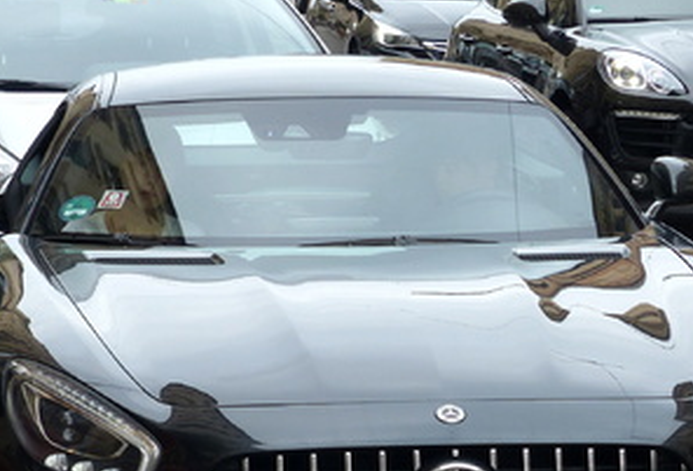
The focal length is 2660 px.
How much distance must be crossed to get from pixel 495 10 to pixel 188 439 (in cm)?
1114

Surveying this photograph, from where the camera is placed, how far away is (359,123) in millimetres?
6772

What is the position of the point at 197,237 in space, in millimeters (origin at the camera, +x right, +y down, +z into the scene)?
(-356, 6, 6367)

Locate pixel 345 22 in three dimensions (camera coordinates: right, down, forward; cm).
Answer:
(-1, -179, 2246)

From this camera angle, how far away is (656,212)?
7.04 meters

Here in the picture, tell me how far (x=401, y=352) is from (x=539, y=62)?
8906 millimetres

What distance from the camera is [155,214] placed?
21.2 ft

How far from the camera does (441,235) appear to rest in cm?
646

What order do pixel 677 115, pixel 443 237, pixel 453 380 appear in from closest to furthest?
pixel 453 380 < pixel 443 237 < pixel 677 115

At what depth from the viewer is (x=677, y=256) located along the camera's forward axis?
642cm

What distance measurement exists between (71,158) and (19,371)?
141cm

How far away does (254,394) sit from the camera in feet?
17.2

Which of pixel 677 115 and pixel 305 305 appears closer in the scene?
pixel 305 305

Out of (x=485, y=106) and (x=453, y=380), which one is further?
(x=485, y=106)

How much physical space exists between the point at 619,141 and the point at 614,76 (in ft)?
1.14

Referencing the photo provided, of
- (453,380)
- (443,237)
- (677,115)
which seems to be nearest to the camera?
(453,380)

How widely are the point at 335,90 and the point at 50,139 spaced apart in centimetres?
76

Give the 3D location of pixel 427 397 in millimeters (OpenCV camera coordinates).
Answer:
(159, 317, 5225)

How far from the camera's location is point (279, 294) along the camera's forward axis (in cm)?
581

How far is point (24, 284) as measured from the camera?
19.7 feet

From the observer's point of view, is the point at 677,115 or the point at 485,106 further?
the point at 677,115

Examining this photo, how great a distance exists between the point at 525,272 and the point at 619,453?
38.1 inches

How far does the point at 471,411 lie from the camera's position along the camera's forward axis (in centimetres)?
519
